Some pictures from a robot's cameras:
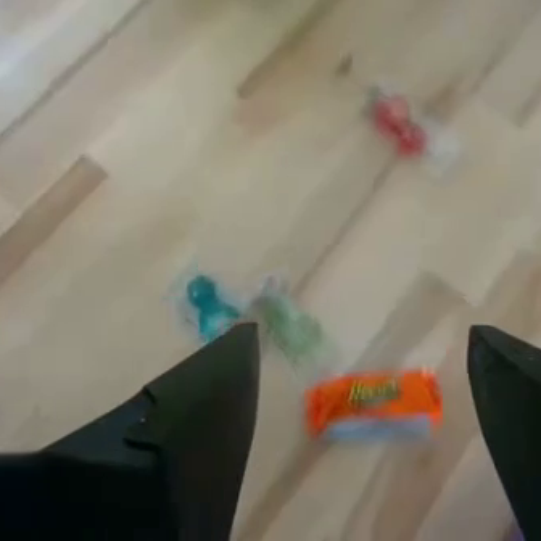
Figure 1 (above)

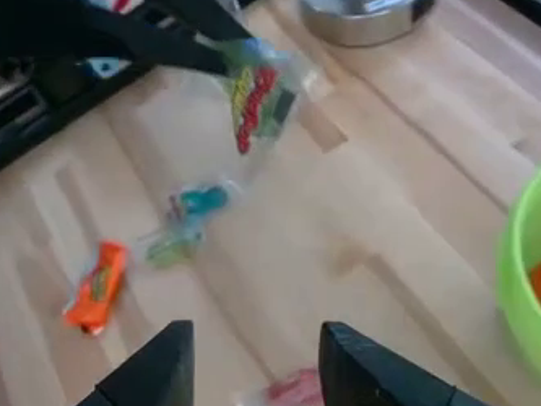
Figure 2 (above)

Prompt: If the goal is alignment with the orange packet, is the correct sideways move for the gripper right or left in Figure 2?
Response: Left

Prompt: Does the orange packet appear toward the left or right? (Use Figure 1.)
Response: Right

